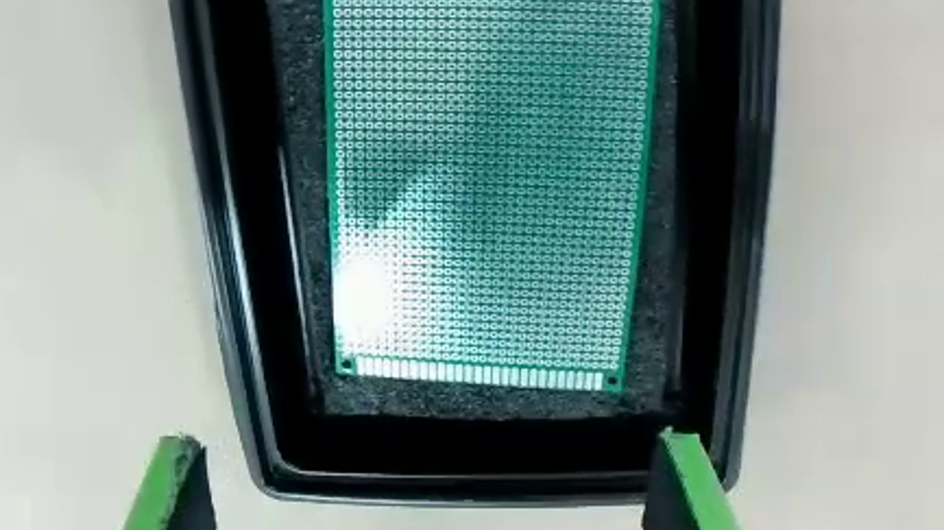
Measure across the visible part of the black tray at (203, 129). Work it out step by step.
Actual size: about 13.5 cm
Edges: (190, 126), (775, 126)
Size in pixels = 775 - 190 = 585 px
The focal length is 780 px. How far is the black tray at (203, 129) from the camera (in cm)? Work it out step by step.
Depth = focal length * actual size / size in pixels = 780 * 13.5 / 585 = 18.0 cm
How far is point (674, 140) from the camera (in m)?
0.183
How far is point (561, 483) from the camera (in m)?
0.207
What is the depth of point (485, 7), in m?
0.178
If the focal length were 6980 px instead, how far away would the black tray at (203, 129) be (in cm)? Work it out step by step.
Depth = focal length * actual size / size in pixels = 6980 * 13.5 / 585 = 161.1 cm
